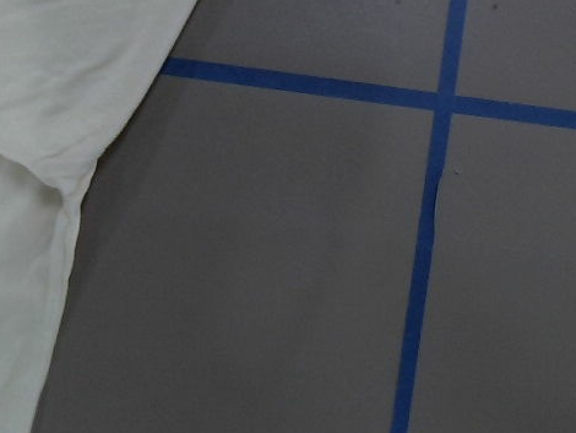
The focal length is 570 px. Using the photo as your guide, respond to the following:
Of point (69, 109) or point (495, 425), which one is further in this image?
point (495, 425)

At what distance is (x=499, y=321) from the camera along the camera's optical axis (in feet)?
1.04

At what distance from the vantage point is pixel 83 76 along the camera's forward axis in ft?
0.98

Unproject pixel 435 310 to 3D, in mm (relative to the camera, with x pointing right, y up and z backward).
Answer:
(83, -53, -317)

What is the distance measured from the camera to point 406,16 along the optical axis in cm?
31.0

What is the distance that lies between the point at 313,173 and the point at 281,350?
0.326 feet

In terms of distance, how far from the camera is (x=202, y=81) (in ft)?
1.01

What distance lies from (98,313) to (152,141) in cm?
9.7

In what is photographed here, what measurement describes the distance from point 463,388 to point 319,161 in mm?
152

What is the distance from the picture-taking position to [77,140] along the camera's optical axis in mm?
294

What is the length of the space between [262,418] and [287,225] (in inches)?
4.26

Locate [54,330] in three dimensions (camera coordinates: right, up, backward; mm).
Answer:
(-126, -61, -310)

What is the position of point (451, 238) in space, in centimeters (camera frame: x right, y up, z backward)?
(9.2, -1.2, -31.6)

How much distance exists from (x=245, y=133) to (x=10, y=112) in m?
0.12

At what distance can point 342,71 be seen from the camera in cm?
31.0

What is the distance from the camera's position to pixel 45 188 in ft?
1.01

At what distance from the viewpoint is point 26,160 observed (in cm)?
29.4

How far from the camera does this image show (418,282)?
12.43 inches

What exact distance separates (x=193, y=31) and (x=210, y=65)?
0.02m
